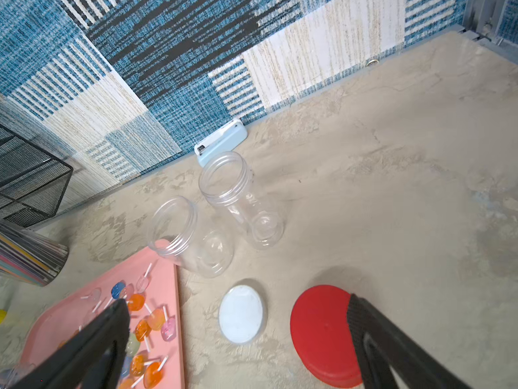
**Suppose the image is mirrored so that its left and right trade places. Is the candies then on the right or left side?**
Right.

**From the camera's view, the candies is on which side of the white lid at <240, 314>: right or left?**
Left.

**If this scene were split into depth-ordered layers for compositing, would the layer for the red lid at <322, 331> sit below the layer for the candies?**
No.

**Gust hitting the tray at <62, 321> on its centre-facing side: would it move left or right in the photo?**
Left.

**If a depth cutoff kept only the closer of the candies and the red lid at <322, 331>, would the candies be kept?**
No.

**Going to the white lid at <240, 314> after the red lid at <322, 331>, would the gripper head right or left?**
Left.

